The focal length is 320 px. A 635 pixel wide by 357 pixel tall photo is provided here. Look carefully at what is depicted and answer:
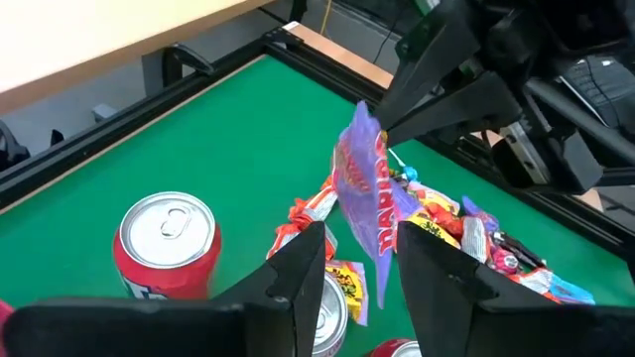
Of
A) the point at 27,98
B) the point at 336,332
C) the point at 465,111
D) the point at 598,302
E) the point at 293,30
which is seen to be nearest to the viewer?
the point at 465,111

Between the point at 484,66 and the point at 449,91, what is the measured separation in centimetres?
2.3

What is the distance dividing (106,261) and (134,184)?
0.088 metres

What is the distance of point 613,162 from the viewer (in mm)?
706

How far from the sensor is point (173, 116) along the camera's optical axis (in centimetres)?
42.1

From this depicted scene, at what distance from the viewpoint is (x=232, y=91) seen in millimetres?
491

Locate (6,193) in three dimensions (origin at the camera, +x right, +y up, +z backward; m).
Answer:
(-0.283, -0.011, -0.287)

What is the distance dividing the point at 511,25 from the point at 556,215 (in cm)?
50.8

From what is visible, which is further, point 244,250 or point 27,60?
point 27,60

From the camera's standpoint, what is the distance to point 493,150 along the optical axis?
0.220 meters

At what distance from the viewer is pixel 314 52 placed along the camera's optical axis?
61.3 centimetres

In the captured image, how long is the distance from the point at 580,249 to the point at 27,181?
73.6cm

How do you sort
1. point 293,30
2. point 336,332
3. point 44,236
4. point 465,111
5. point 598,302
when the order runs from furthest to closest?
point 293,30
point 598,302
point 44,236
point 336,332
point 465,111

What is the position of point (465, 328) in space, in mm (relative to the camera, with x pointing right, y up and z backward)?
(28, -28, -61)

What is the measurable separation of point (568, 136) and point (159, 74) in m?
0.513

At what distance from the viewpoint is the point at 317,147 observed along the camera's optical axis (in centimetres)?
47.0

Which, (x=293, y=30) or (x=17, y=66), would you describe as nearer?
(x=17, y=66)

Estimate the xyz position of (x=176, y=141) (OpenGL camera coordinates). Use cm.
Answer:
(-17.9, 5.0, -39.8)

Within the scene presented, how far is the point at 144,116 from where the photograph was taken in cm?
39.4

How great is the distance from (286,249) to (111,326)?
48 mm

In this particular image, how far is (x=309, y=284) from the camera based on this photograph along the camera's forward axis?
0.242ft

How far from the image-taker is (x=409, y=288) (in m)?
0.091
